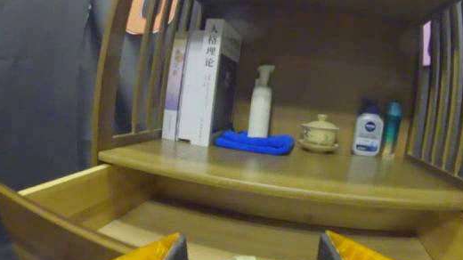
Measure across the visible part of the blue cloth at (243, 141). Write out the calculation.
Real size ≈ 14.4 cm
Edges: (216, 140), (293, 145)
Size in the image = sqrt((293 - 216)^2 + (145 - 140)^2) = 77 px
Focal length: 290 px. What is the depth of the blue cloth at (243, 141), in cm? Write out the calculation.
Depth = focal length * real size / size in the image = 290 * 14.4 / 77 = 54.2 cm
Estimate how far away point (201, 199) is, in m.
0.49
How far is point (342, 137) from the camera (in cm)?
64.2
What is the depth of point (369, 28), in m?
0.62
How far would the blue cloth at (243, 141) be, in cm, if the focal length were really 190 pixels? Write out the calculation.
Depth = focal length * real size / size in the image = 190 * 14.4 / 77 = 35.5 cm
